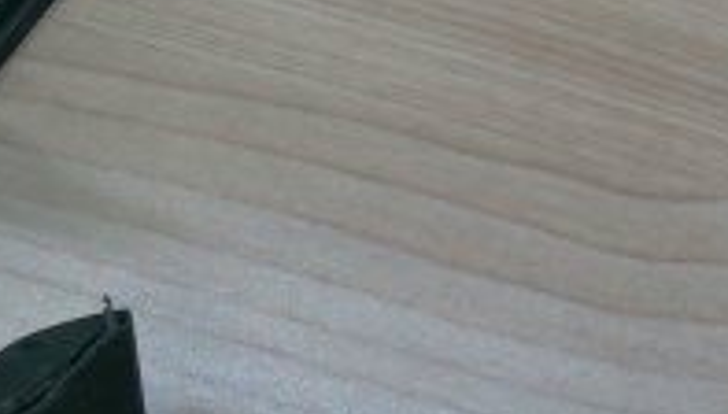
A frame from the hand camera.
Prompt: Please tell me the depth of the spot at column 711, row 57 as seen from the camera.
A: 4.3 centimeters B: 7.3 centimeters C: 12.4 centimeters D: 21.1 centimeters
Response: C

Prompt: What's the spatial distance between the spot at column 227, row 404 and the spot at column 482, row 378?
A: 3.3 centimeters B: 7.1 centimeters C: 15.5 centimeters D: 1.5 centimeters
Response: A

Prompt: What's the range from the camera to the spot at column 227, row 404?
A: 10.3 centimeters B: 92.6 centimeters C: 44.5 centimeters D: 21.4 centimeters
Response: A

Prompt: Tell me the distance from the viewpoint to the spot at column 548, row 249.
A: 6.9 centimeters B: 27.2 centimeters C: 17.2 centimeters D: 10.9 centimeters
Response: D

Prompt: Need depth of the spot at column 279, row 127 from the camera.
A: 12.6 centimeters B: 23.6 centimeters
Response: A

